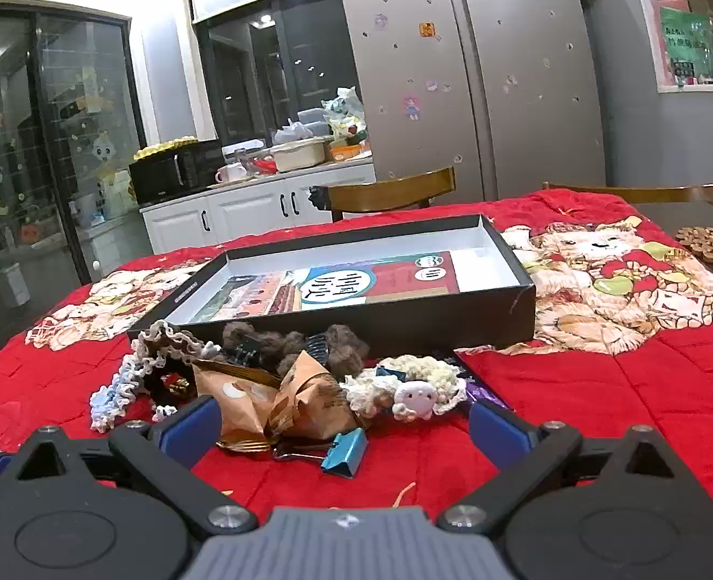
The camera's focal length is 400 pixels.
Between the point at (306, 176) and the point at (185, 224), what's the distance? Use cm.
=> around 74.4 cm
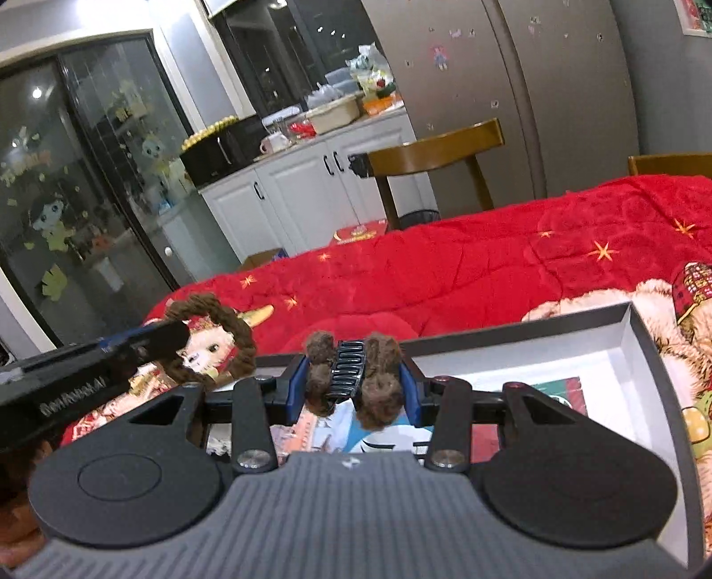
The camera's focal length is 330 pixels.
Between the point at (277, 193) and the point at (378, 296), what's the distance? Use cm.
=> around 160.3 cm
